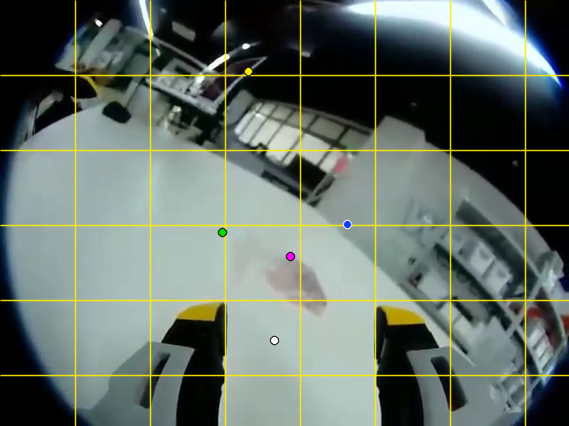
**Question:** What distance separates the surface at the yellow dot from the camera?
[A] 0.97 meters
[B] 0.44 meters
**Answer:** B

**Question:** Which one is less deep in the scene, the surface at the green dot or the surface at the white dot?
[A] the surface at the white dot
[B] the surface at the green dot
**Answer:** A

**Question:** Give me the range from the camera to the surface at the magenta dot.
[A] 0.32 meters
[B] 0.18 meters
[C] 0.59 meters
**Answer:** A

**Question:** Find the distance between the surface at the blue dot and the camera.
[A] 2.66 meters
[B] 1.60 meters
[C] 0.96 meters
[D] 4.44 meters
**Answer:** A

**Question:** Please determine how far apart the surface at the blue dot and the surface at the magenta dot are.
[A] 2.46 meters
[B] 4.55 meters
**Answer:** A

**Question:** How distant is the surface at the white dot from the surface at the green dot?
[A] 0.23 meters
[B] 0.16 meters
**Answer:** B

